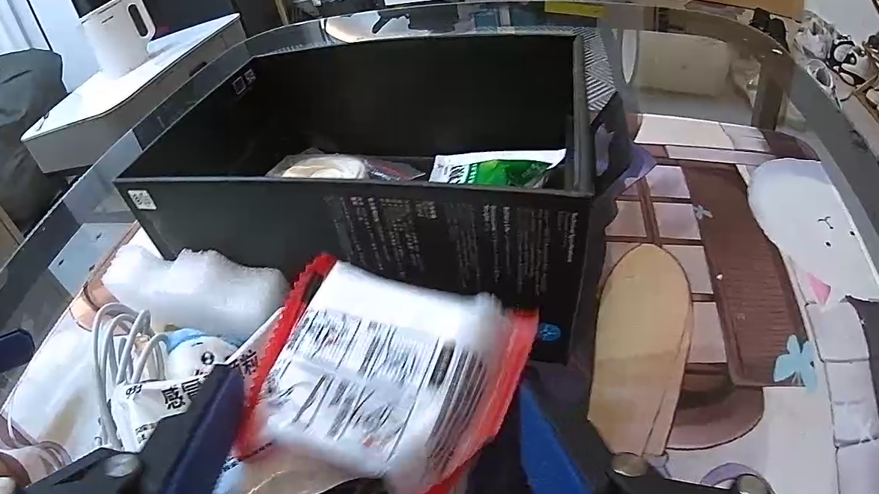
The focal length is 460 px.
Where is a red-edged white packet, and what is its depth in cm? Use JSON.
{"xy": [390, 380], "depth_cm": 10.4}
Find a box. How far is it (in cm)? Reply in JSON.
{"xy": [411, 99], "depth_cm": 22.5}
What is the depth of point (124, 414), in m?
0.116
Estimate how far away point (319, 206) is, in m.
0.136
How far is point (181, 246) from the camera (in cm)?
18.2
